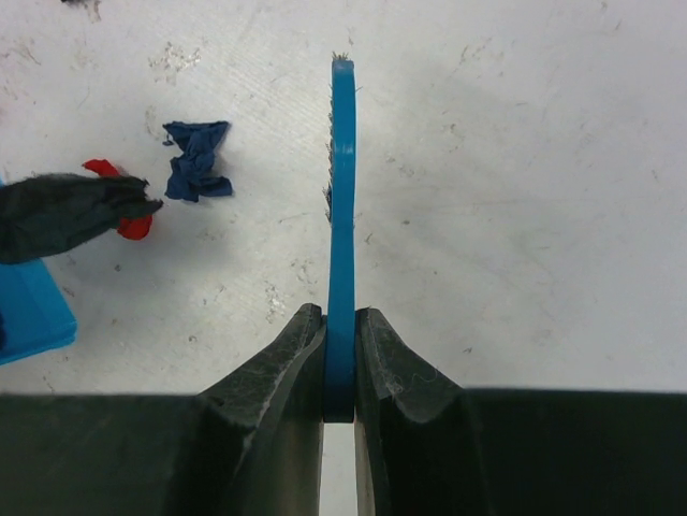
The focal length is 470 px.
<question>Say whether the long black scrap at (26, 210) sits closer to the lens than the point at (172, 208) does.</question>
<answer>Yes.</answer>
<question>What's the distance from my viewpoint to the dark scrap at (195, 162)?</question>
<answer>31.5 centimetres.</answer>
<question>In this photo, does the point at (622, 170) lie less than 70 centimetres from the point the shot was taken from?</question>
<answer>Yes.</answer>
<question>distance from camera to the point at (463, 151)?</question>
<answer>33.0 centimetres.</answer>
